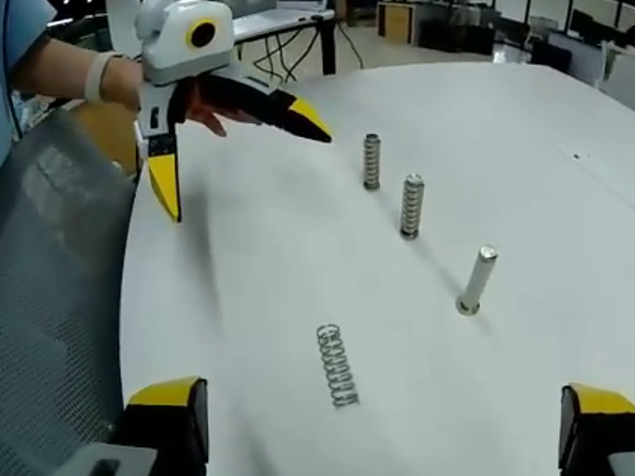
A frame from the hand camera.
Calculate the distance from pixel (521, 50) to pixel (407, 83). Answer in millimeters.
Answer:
5064 millimeters
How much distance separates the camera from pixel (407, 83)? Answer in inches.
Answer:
22.4 inches
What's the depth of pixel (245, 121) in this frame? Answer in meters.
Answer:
0.295 meters
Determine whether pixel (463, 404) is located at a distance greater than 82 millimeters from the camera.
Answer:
yes
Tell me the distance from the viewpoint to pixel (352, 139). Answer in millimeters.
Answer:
401 millimeters
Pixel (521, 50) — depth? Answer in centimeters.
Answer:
368.0 centimeters
